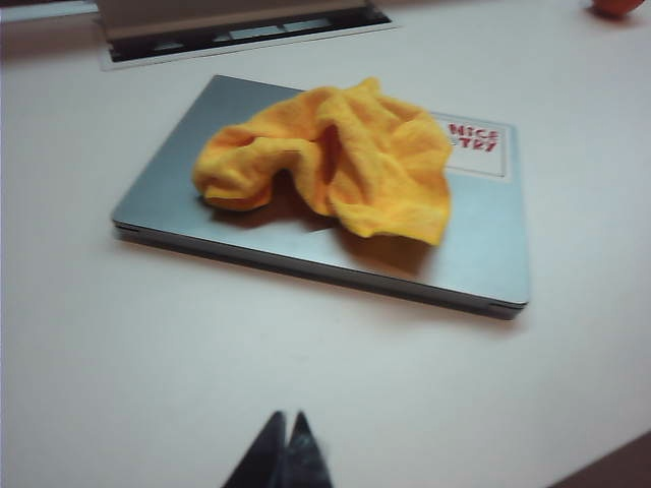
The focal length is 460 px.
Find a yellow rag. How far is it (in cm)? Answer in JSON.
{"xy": [364, 155], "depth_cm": 34.6}
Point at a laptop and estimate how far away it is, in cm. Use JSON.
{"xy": [475, 273], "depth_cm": 34.3}
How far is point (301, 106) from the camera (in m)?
0.37
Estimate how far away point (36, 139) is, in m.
0.45
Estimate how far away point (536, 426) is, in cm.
29.3
